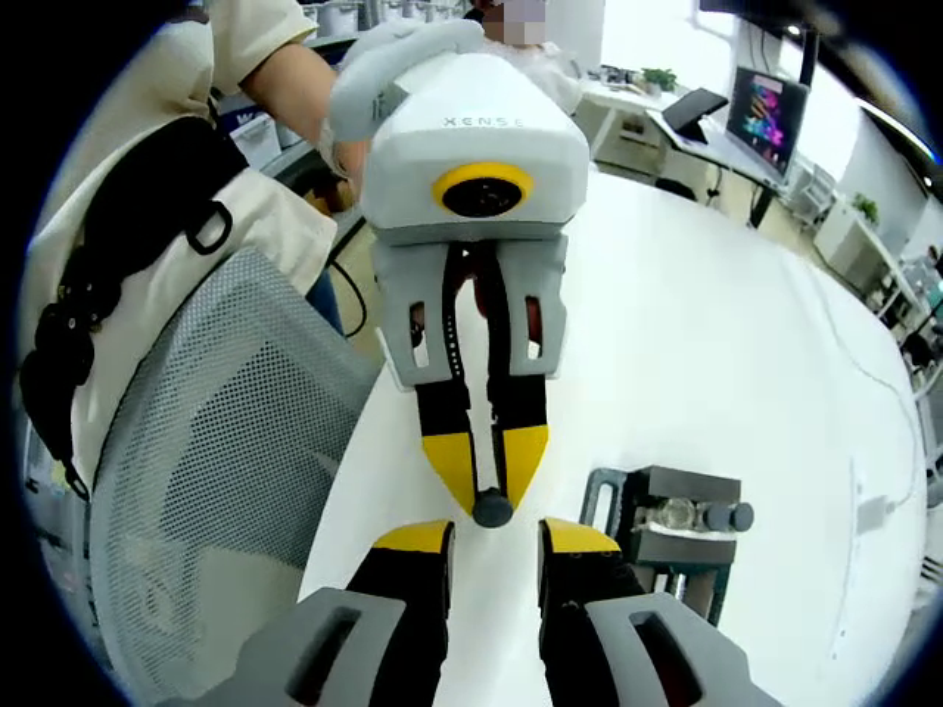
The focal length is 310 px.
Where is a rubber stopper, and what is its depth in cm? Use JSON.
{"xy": [494, 510], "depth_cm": 12.8}
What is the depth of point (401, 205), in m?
0.085
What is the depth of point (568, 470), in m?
0.216
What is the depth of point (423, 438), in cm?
12.9
